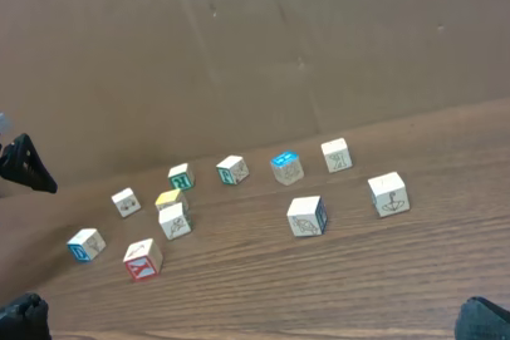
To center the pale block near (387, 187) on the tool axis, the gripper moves 11.9cm right and 11.0cm down.
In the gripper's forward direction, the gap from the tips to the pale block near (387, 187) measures 28.1cm.
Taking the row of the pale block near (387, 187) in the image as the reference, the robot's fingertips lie below it.
